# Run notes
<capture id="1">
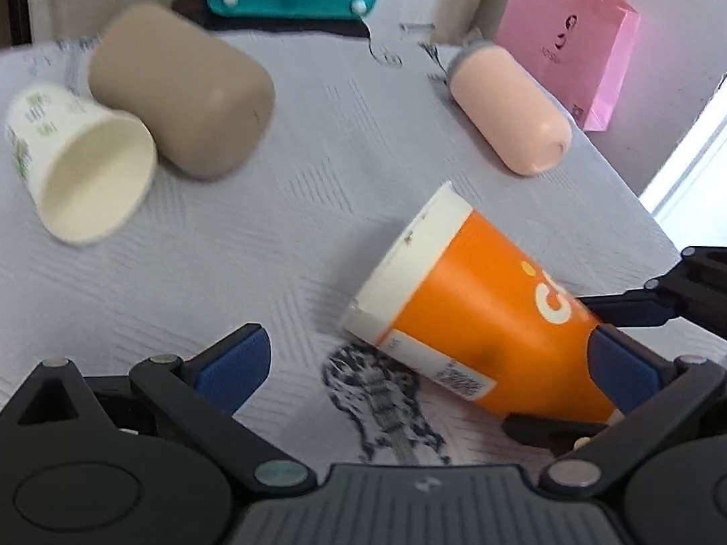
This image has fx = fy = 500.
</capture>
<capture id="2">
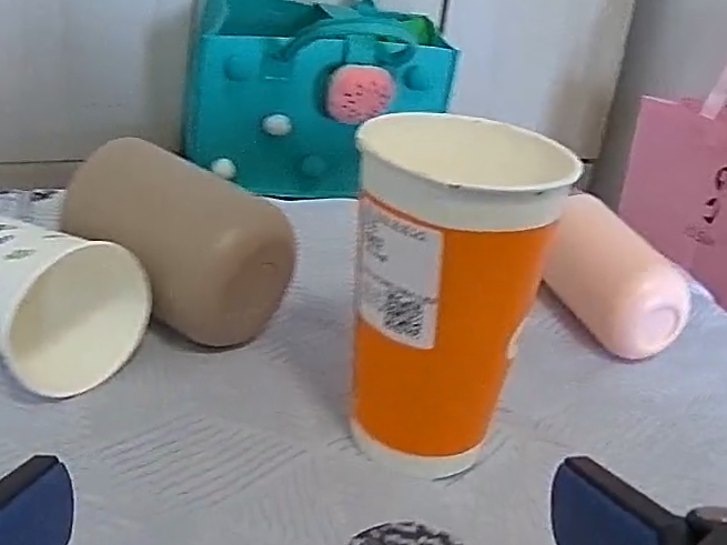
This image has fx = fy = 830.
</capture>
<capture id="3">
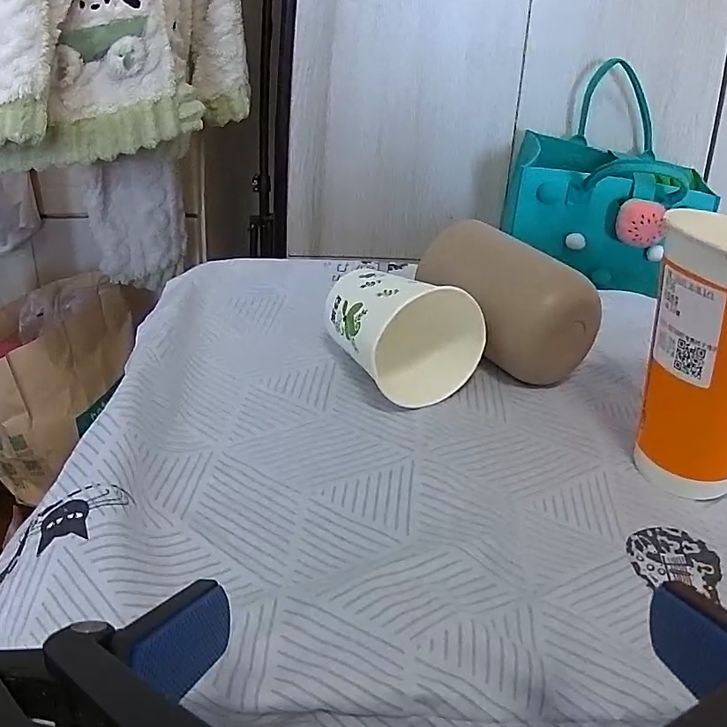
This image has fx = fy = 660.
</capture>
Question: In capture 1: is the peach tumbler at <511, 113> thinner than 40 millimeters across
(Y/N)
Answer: N

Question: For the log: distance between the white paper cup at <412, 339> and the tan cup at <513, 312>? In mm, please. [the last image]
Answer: ~59 millimeters

